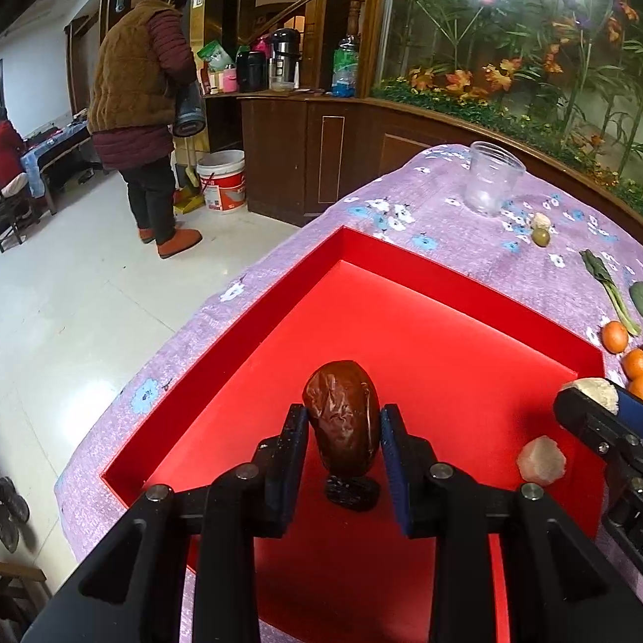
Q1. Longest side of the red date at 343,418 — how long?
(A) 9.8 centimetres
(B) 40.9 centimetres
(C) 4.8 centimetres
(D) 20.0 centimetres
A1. C

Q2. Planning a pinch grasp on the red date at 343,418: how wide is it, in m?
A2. 0.027 metres

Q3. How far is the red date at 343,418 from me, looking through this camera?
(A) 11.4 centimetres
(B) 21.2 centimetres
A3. A

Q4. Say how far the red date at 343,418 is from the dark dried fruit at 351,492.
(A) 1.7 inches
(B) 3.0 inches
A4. A

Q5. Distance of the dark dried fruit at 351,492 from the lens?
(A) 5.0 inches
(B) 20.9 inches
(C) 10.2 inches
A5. A

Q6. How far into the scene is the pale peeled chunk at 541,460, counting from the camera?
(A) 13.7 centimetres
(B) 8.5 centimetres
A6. A

